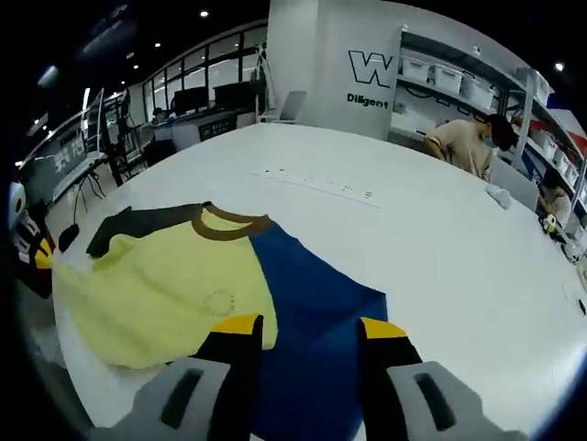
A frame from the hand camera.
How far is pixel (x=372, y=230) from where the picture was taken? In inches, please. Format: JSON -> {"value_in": 11.2}
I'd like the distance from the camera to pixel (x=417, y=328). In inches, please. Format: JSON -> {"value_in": 6.4}
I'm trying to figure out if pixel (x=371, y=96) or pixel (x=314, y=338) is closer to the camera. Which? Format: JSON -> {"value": "pixel (x=314, y=338)"}
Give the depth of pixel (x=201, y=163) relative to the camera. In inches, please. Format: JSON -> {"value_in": 19.2}
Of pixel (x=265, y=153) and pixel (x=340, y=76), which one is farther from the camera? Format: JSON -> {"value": "pixel (x=340, y=76)"}
